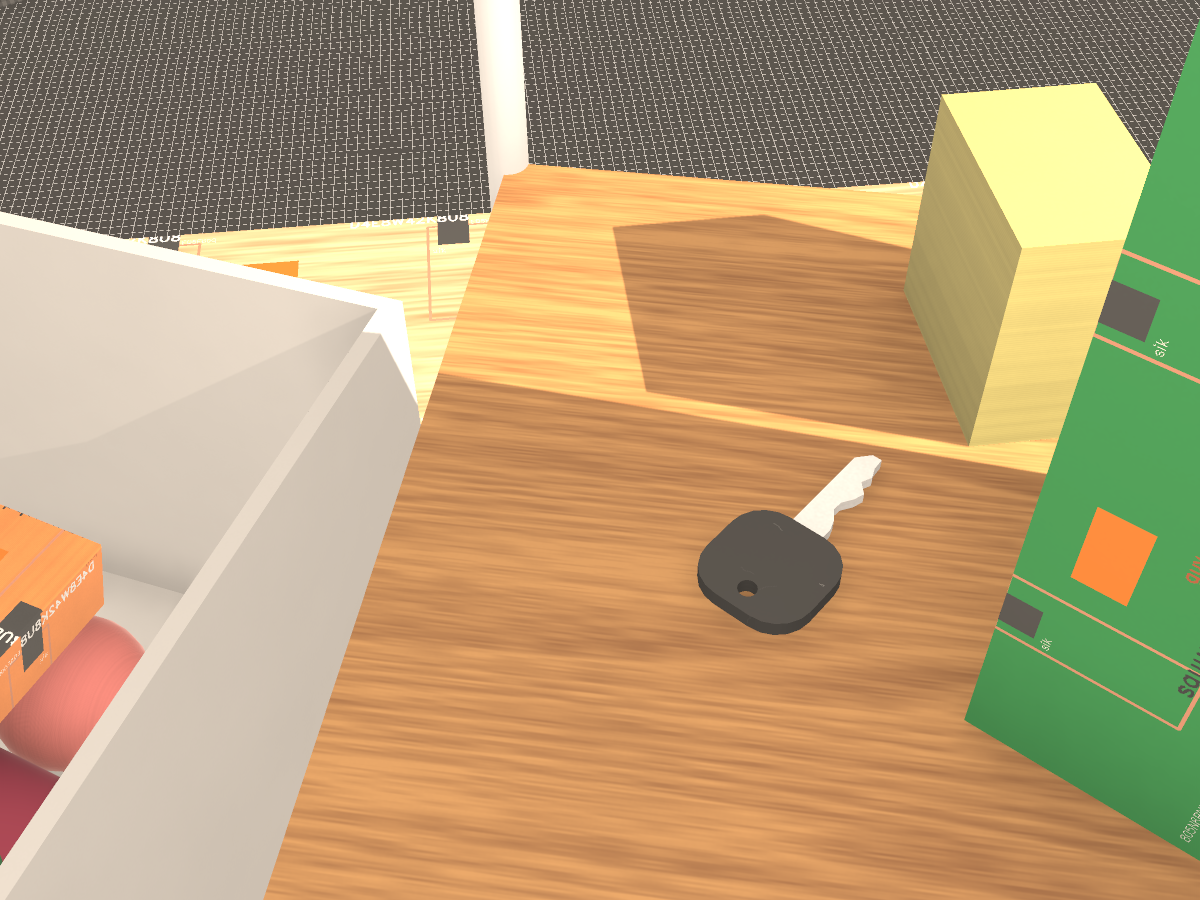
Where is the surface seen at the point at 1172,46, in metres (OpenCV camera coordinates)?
(0.986, -0.695, 2.381)

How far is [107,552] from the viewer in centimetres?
66.2

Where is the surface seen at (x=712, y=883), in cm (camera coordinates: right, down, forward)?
(1.9, 7.2, 22.9)

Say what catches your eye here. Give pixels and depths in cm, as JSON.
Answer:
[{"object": "key", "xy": [782, 557], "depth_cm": 27.2}]

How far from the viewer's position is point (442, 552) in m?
0.278

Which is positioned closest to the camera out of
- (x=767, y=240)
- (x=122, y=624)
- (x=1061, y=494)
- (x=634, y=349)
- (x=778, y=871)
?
(x=1061, y=494)

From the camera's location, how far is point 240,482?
581mm

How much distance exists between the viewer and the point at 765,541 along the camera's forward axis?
0.275m

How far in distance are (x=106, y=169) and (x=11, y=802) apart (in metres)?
1.833

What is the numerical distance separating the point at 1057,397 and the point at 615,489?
0.094 meters

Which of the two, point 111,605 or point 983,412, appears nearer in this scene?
point 983,412

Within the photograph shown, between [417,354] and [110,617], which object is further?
[417,354]

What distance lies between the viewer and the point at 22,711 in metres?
0.557

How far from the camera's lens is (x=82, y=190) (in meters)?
2.129

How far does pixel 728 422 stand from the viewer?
0.302 metres

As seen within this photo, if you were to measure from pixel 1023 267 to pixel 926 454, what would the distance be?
0.165ft

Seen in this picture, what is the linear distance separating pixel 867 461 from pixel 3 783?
1.259 ft

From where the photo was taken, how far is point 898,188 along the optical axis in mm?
887
